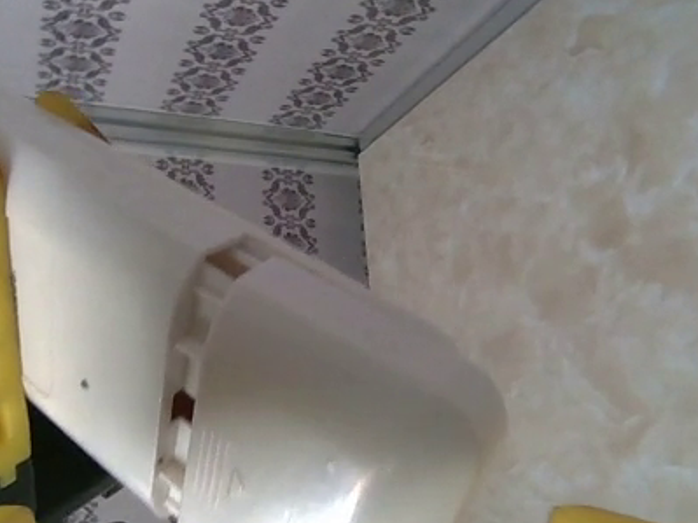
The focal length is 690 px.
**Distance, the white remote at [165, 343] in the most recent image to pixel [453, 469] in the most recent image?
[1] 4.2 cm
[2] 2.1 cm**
1

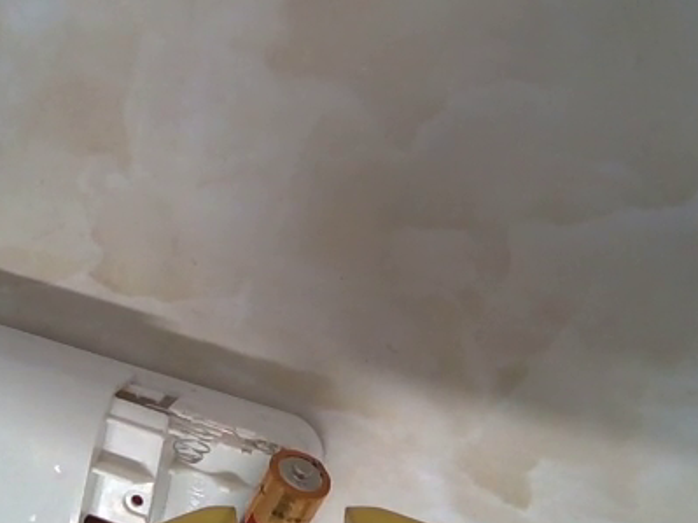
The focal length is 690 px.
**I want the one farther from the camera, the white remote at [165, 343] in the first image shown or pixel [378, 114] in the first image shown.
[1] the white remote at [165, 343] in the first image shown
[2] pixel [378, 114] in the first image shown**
2

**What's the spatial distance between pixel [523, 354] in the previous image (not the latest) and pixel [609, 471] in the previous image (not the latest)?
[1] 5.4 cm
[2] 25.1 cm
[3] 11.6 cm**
3

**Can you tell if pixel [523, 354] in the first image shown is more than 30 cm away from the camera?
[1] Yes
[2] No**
1

